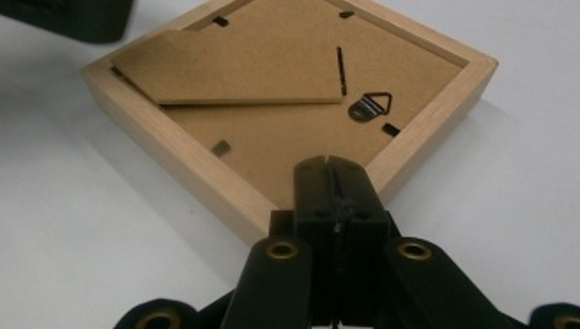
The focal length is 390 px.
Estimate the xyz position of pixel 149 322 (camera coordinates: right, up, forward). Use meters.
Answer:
(-0.020, -0.023, 0.054)

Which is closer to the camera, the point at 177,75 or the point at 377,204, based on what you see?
the point at 377,204

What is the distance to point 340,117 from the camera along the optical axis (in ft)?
0.464

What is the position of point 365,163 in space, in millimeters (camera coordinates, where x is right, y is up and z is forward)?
(25, 0, 128)

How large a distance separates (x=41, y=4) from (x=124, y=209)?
74 mm

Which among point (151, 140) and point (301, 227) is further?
point (151, 140)

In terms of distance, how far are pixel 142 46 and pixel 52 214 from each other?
0.075m

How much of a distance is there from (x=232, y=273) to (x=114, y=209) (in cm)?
5.4

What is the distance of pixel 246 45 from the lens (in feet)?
0.525

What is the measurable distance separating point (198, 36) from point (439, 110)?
0.329ft

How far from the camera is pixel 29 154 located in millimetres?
164

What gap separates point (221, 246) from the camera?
5.47 inches

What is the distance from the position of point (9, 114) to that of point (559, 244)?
24.0cm

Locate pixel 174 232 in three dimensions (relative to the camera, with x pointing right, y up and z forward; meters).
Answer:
(-0.043, -0.025, 0.142)

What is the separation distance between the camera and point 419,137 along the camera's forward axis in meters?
0.131

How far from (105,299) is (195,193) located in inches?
1.82

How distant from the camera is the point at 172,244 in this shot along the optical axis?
13.9cm

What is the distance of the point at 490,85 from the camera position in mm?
192

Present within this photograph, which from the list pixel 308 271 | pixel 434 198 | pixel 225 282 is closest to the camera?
pixel 308 271

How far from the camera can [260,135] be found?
13.6 centimetres

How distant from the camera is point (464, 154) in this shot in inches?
6.50

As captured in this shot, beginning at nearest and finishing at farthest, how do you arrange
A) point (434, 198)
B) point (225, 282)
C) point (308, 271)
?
point (308, 271) < point (225, 282) < point (434, 198)

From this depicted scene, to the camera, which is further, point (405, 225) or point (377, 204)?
point (405, 225)
